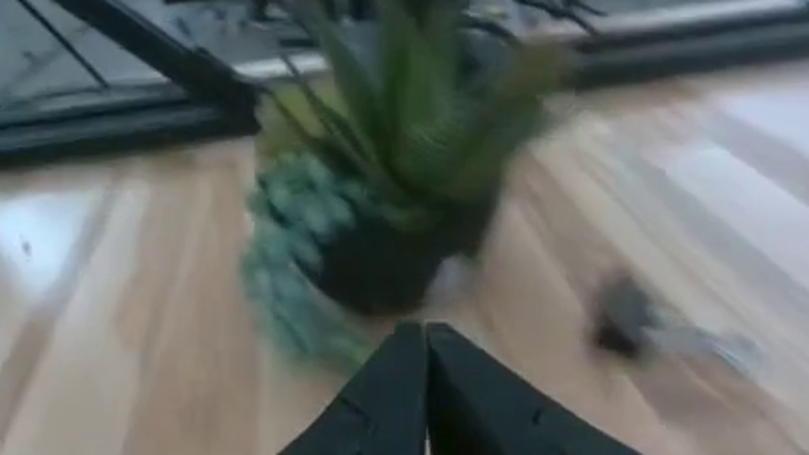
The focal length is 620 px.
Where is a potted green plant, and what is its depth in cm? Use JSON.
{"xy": [391, 140], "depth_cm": 21.3}
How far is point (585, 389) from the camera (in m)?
0.212
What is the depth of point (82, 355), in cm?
25.3
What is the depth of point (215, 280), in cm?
28.9
